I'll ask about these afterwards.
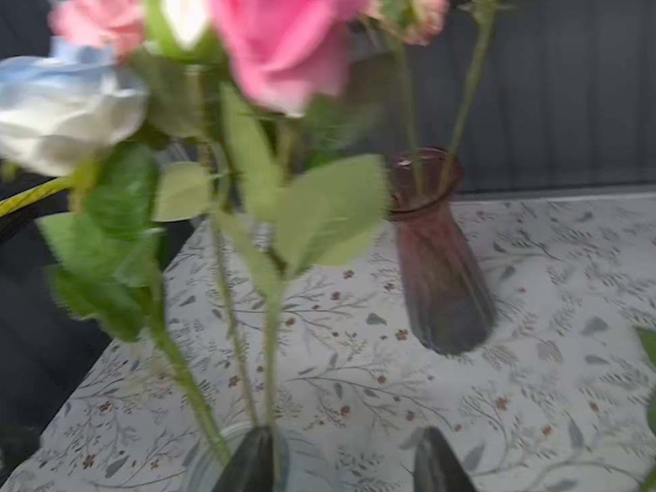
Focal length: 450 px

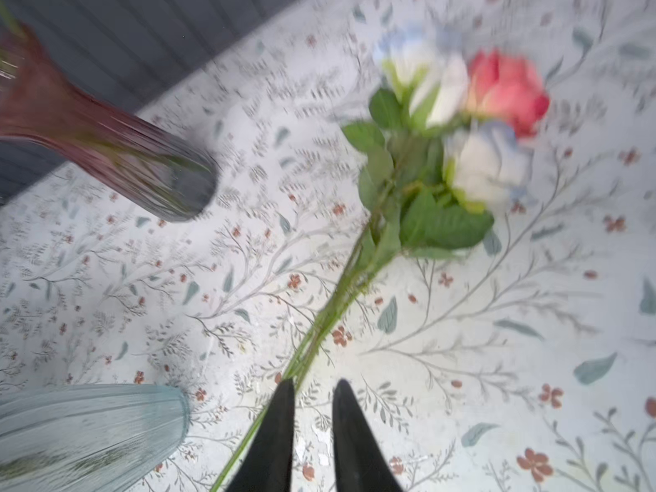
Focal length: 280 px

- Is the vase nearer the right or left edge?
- Left.
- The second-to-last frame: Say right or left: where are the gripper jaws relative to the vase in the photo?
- Left.
